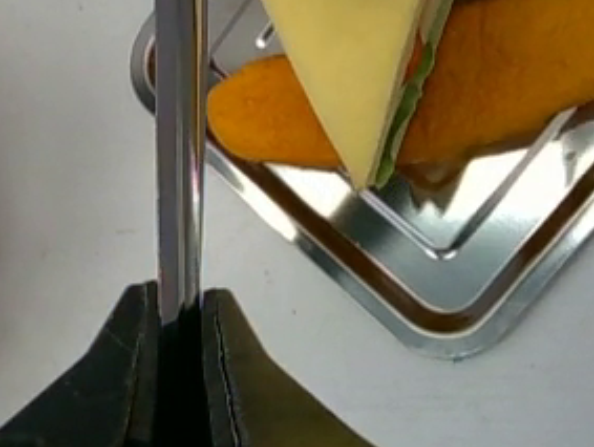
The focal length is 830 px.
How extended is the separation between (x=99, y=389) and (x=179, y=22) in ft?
0.206

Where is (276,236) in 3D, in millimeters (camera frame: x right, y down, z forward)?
(-12, 6, 445)

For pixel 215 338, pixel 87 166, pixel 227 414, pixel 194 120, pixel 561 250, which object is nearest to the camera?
pixel 227 414

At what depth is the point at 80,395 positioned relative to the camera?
91 mm

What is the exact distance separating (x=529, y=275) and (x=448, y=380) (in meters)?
0.063

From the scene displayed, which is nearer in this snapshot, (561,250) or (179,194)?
(179,194)

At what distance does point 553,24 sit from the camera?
0.360 metres

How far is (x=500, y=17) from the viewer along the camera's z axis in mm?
367

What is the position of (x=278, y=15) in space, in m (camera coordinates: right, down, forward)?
(-0.008, -0.088, 0.347)

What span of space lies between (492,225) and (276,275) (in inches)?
4.47

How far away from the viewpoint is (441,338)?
40.2 cm

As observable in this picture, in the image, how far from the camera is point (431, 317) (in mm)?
408

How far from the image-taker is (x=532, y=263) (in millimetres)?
391

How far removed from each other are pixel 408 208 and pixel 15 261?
25.5cm

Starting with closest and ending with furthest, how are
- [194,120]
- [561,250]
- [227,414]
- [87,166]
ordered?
[227,414]
[194,120]
[561,250]
[87,166]

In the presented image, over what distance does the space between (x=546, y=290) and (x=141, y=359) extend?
315 millimetres

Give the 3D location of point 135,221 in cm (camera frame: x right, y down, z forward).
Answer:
(-9.5, -0.1, 48.0)

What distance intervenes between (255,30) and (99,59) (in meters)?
0.107

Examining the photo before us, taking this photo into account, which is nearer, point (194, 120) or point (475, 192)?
point (194, 120)

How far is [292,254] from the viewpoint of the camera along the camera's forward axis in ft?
1.448

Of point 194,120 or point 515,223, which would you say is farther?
point 515,223

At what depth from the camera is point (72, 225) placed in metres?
0.498

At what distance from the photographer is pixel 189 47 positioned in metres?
0.133
